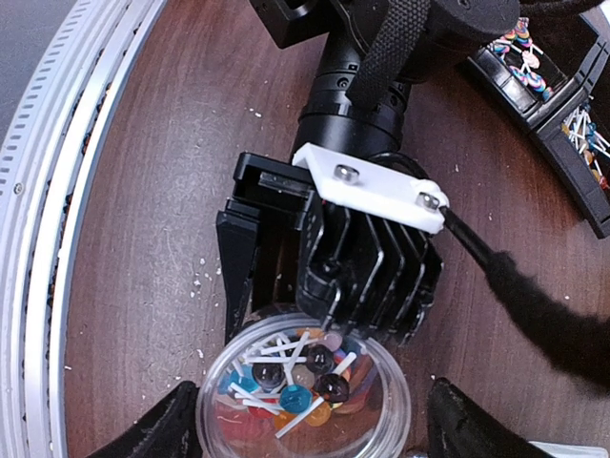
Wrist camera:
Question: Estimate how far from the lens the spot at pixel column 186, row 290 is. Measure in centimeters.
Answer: 20.3

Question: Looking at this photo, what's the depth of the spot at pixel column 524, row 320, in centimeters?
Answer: 21.6

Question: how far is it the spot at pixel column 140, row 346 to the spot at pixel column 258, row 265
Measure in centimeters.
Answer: 11.6

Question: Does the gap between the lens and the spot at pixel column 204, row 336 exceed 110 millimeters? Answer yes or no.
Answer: yes

